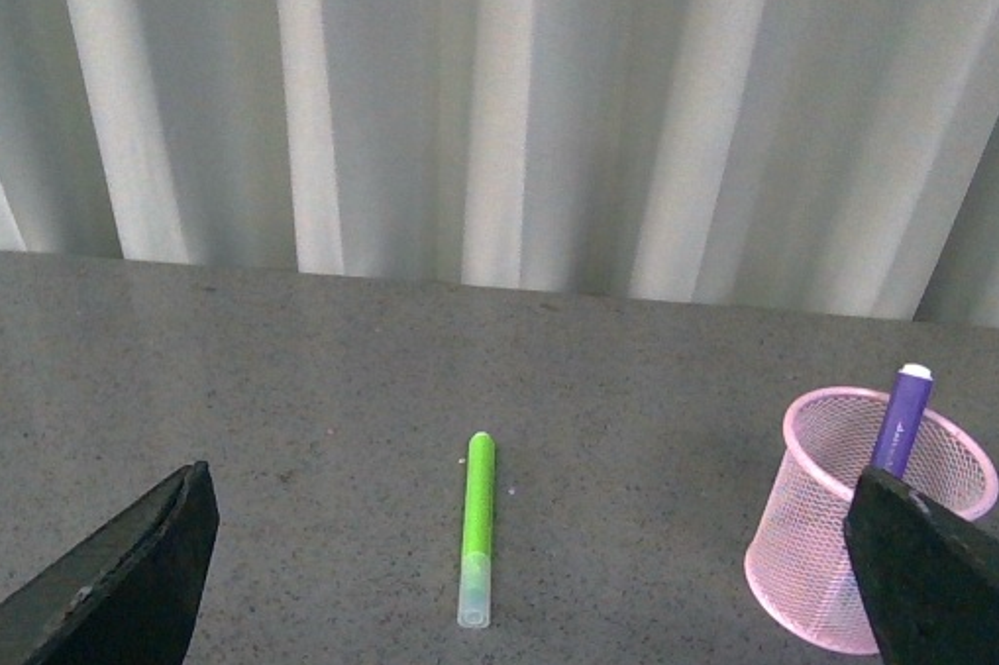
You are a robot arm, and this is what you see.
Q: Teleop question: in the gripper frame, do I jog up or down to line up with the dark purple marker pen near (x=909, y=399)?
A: down
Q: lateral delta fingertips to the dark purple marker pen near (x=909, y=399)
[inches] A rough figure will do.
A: 8 in right
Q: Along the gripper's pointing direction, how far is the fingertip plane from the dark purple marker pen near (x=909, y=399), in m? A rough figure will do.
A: around 0.23 m
